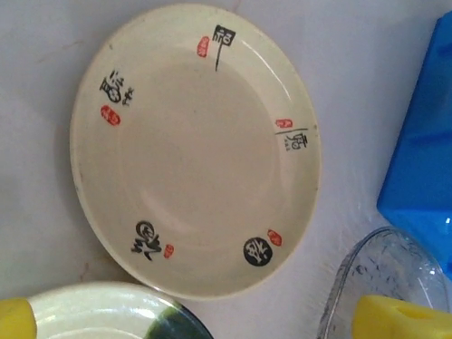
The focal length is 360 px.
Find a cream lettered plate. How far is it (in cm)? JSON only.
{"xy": [191, 151], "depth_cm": 19.1}
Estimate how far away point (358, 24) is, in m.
0.274
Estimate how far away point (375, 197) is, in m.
0.276
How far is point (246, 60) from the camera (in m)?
0.207
